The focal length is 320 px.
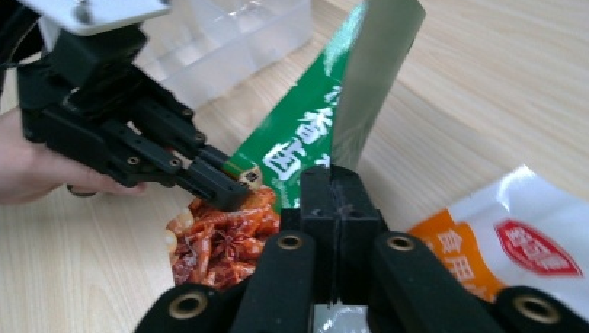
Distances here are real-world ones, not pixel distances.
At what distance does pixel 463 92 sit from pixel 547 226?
0.14 metres

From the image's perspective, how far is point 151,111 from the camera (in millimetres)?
204

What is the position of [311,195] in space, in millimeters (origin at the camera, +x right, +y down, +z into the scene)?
(5, 8, 88)

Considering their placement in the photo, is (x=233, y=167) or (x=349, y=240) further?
(x=233, y=167)

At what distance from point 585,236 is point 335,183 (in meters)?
0.15

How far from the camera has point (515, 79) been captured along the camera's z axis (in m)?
0.27

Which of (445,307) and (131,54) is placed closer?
(445,307)

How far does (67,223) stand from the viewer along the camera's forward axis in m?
0.27

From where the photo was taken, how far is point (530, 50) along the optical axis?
0.926ft

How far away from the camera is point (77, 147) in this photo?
16.6 centimetres

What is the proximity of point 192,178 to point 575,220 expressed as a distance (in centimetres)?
21.0

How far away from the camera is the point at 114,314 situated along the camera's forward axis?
21.5cm

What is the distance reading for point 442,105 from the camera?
0.27 metres

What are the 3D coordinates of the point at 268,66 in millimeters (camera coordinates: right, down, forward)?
(-28, -107, 339)

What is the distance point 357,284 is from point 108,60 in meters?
0.15

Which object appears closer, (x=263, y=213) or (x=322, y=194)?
(x=322, y=194)

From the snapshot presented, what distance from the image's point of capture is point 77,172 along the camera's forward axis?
0.589 feet
